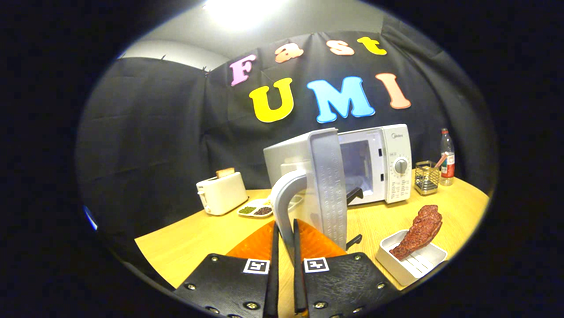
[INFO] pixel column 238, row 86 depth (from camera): 89.0 centimetres
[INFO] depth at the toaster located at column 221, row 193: 52.5 centimetres
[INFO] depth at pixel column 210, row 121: 96.5 centimetres
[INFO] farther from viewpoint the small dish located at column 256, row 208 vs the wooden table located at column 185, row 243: the small dish
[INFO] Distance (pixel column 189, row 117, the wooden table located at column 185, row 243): 95.6 centimetres
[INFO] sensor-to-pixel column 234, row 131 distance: 91.9 centimetres
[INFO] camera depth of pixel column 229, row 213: 54.9 centimetres
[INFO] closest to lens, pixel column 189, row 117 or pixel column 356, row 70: pixel column 356, row 70
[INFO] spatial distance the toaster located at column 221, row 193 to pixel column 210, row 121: 75.5 centimetres
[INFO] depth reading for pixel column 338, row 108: 69.9 centimetres
